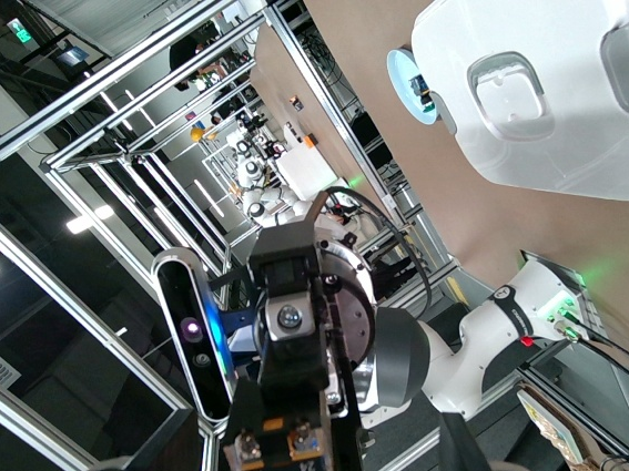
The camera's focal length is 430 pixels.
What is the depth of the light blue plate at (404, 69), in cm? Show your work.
True size ≈ 18.1 cm
Edges: (394, 50), (425, 123)
Apparent size = sqrt((425 - 394)^2 + (123 - 50)^2) = 79 px
Distance = focal length * true size / apparent size = 430 * 18.1 / 79 = 98.5 cm
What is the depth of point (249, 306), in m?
0.291
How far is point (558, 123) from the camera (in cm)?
39.2
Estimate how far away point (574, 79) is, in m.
0.342
